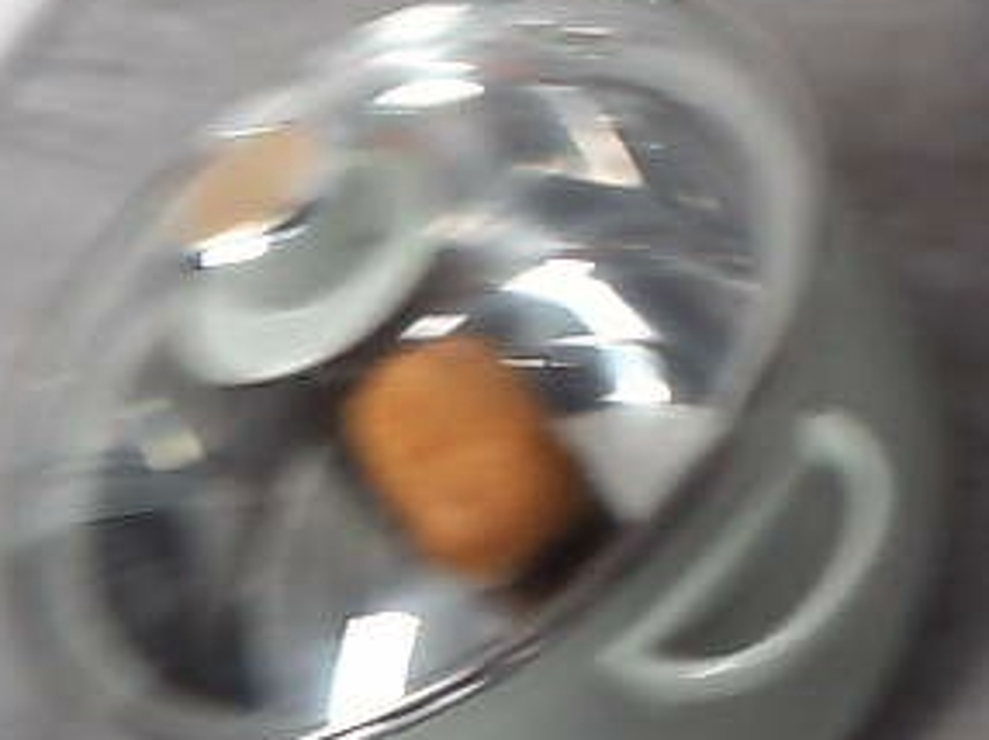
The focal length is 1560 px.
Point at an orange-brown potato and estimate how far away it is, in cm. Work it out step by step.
Location: (465, 458)
Opposite edges: (391, 512), (538, 402)
Span in the image = sqrt((538 - 391)^2 + (512 - 402)^2) = 184 px
Real span: about 5.1 cm
Depth = focal length * real span / span in the image = 1560 * 5.1 / 184 = 43.2 cm
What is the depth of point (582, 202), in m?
0.45
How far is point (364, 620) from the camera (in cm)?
47.2
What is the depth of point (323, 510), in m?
0.47
